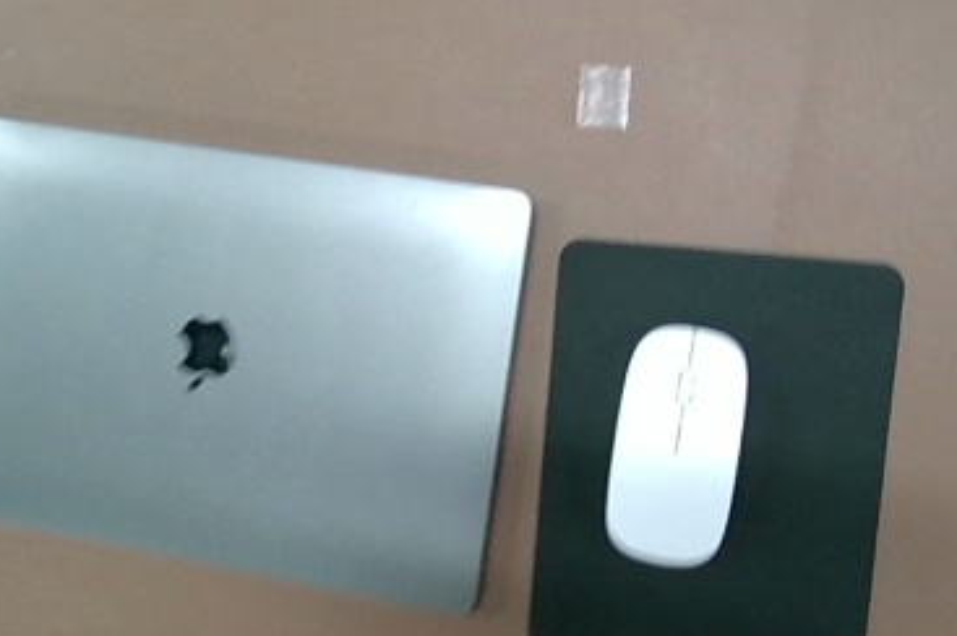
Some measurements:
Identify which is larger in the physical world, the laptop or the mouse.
laptop

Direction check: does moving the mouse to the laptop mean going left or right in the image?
left

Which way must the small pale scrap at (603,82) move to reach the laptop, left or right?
left

